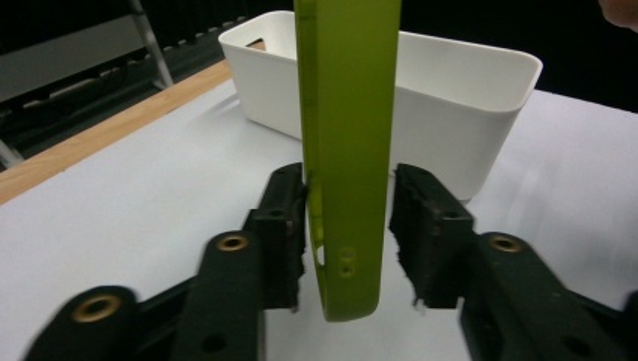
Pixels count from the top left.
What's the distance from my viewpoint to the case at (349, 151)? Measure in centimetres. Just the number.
6.5
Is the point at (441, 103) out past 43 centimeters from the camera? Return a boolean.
false
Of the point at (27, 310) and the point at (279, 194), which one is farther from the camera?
point at (27, 310)
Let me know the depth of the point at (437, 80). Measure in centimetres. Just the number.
30.9
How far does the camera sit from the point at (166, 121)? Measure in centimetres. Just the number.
39.4
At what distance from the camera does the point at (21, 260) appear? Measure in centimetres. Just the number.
25.9
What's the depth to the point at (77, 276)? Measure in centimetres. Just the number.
24.6
